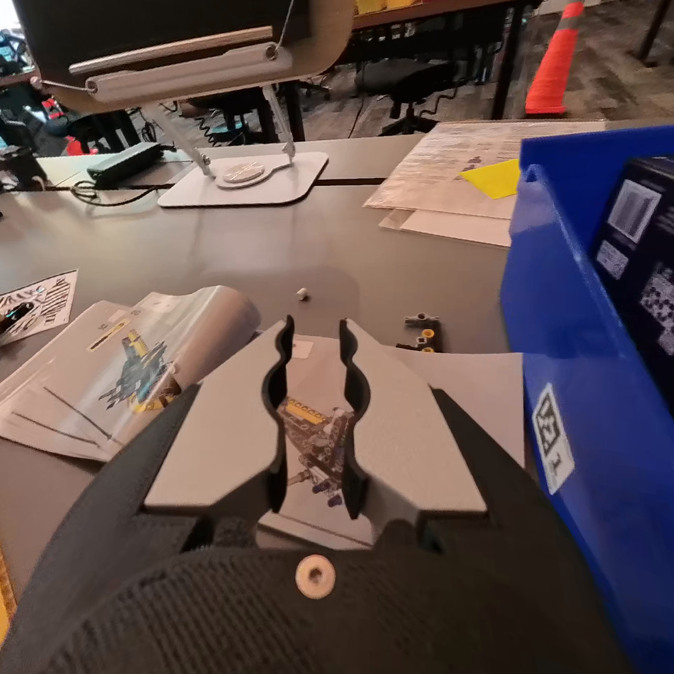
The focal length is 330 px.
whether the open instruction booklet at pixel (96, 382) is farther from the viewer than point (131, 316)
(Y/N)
N
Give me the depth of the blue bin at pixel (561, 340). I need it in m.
0.134 meters
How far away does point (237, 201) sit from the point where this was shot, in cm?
43.0 centimeters
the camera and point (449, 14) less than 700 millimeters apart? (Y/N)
N
